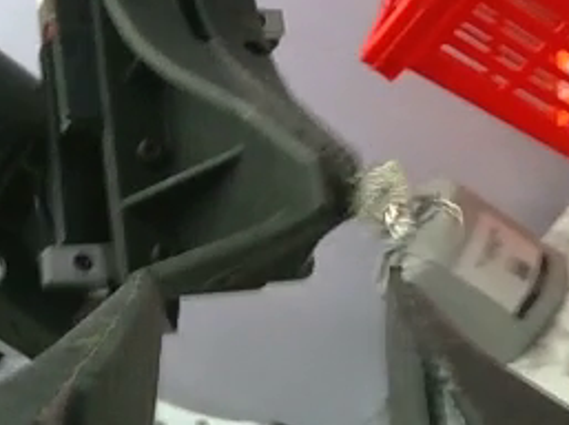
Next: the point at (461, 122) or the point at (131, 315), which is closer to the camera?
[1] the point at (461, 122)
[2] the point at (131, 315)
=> [2] the point at (131, 315)
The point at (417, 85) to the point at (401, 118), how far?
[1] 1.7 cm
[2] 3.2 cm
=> [2] 3.2 cm
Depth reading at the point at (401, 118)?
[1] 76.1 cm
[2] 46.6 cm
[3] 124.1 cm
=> [1] 76.1 cm
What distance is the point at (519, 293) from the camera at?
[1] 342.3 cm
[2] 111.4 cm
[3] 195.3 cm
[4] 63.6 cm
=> [4] 63.6 cm
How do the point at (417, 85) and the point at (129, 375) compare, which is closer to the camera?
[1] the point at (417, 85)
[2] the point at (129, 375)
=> [2] the point at (129, 375)
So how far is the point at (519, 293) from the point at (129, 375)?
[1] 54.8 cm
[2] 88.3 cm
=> [1] 54.8 cm
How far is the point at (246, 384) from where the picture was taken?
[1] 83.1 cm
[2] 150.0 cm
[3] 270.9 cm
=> [1] 83.1 cm
